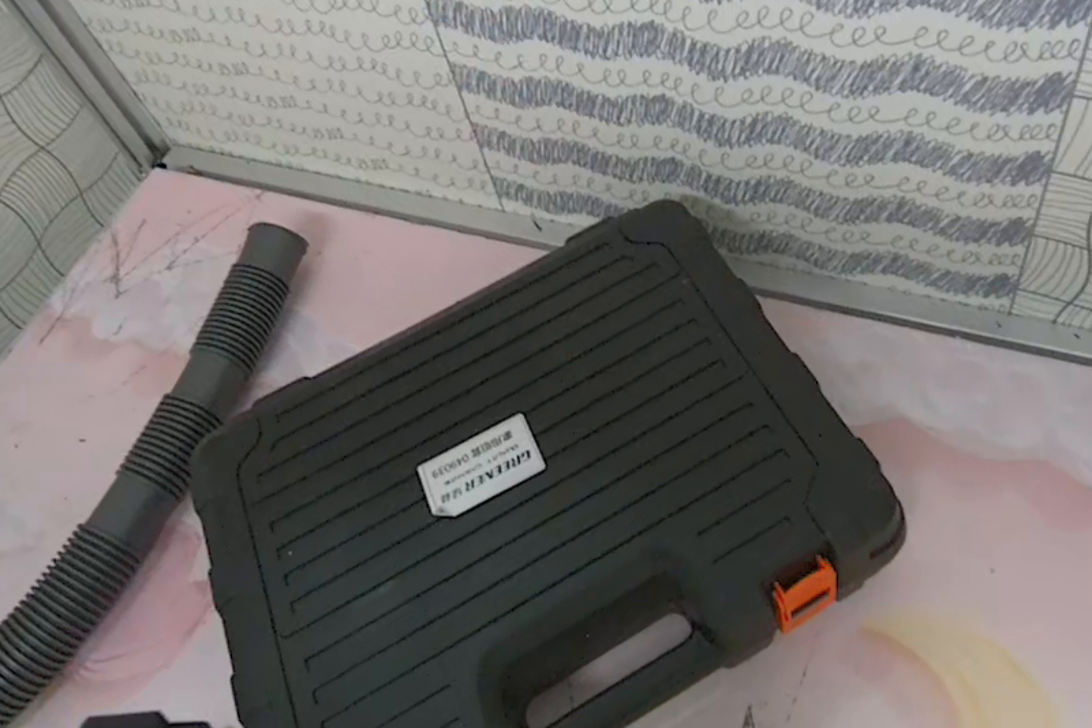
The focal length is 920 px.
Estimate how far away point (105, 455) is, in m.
0.688
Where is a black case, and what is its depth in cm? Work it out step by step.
Pixel: (400, 622)
Endpoints: (236, 696), (790, 351)
Size in the image = √((790 - 236)² + (696 - 351)²) = 653 px
Actual size ≈ 35.8 cm
Distance = focal length × actual size / size in the image = 920 × 35.8 / 653 = 50.4 cm
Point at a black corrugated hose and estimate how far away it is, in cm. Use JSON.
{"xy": [27, 650], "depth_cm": 56.8}
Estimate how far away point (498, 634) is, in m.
0.487
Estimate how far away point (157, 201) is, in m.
0.839
